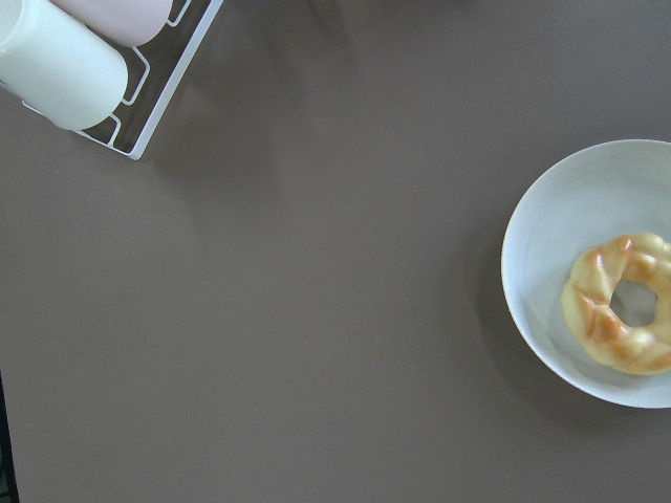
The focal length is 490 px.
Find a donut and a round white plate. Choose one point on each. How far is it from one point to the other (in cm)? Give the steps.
Donut: pixel (632, 257), depth ≈ 34.8 cm
Round white plate: pixel (609, 189), depth ≈ 38.1 cm
Gap in the image plane ≈ 5.3 cm
Depth gap = 38.1 - 34.8 = 3.3 cm
Distance = √(gap in the image plane² + depth gap²) = √(5.3² + 3.3²) = 6.2 cm
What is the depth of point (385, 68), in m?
0.427
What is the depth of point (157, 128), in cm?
44.9
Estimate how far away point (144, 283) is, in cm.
42.8
